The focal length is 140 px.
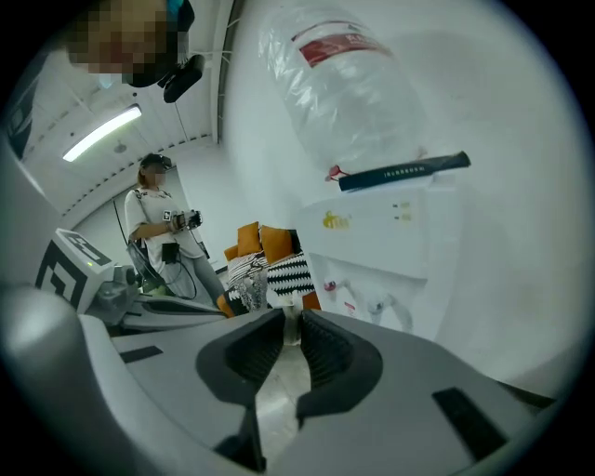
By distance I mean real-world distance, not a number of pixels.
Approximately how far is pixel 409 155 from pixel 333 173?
0.431 feet

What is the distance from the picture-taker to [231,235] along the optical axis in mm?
2572

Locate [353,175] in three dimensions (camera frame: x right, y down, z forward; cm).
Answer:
(7.6, -8.6, 17.1)

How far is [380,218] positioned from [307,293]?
65.3 centimetres

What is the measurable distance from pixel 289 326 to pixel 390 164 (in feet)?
0.813

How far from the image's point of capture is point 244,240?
1.904m

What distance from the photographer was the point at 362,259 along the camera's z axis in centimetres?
18.5

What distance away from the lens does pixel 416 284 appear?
0.488 ft

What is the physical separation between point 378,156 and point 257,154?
1241mm

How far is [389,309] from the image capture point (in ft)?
0.684

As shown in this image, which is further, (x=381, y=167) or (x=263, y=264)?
(x=263, y=264)

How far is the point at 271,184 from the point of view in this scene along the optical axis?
114.2 centimetres

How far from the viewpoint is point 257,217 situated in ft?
6.436

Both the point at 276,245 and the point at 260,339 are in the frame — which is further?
the point at 276,245

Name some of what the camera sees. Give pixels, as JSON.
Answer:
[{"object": "person", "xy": [163, 233]}]

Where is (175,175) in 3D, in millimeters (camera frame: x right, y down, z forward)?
(-2335, -1243, 2061)

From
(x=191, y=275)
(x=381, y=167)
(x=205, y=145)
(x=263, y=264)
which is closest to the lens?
(x=381, y=167)

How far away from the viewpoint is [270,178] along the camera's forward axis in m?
1.109
